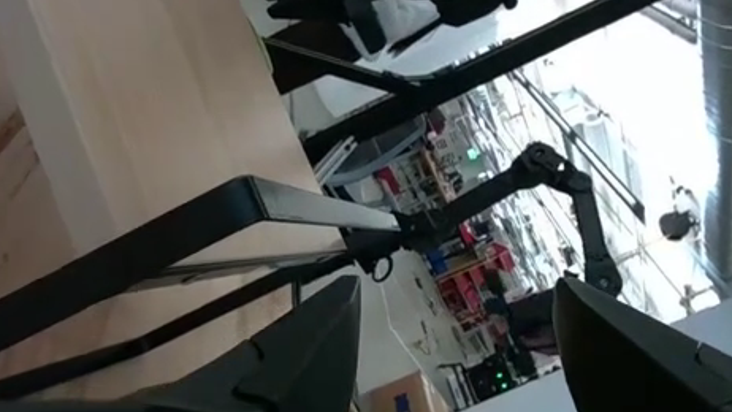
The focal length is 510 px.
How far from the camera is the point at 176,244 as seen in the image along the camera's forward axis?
0.369 ft

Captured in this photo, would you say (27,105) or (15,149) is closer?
(27,105)

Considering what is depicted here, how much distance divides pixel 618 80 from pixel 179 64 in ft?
13.720

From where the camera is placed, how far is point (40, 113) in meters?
0.126

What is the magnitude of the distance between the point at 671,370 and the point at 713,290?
13.471ft

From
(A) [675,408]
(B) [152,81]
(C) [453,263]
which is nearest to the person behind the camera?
(A) [675,408]

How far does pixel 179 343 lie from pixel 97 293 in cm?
27.5

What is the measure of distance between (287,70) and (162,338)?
50.7cm

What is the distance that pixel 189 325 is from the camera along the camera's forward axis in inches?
13.41

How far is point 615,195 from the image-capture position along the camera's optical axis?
13.537 ft

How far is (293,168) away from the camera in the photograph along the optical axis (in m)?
0.296

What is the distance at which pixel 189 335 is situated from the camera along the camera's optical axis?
38.6 cm

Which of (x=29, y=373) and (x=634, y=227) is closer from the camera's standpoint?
(x=29, y=373)

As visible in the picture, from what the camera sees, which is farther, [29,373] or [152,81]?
[29,373]

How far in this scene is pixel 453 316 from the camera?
15.038 ft

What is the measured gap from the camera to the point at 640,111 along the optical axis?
3639 mm

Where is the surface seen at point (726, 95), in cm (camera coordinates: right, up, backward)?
(183.7, 56.4, -242.9)

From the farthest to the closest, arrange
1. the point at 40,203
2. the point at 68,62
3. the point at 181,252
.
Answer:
the point at 40,203
the point at 68,62
the point at 181,252

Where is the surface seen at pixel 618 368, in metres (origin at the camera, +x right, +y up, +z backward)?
(0.038, -0.025, -0.073)

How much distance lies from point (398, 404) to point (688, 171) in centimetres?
253.2

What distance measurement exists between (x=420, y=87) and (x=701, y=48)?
2.464 meters

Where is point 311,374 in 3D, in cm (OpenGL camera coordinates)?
(-0.8, -2.4, -7.4)

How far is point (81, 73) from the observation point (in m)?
0.136
